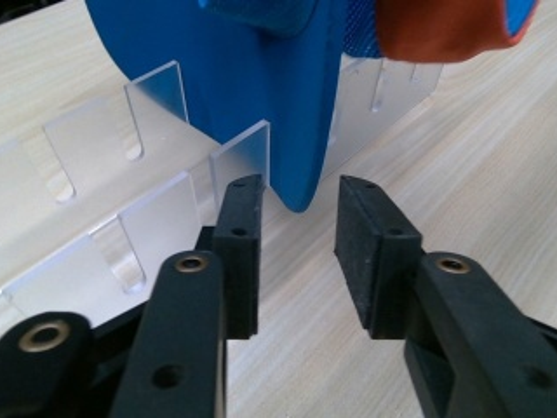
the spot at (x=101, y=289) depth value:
13.9 centimeters
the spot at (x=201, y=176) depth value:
14.2 centimeters
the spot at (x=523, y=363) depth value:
5.2 centimeters
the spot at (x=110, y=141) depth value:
18.1 centimeters
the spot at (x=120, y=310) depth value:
15.0 centimeters
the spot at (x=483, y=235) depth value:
19.3 centimeters
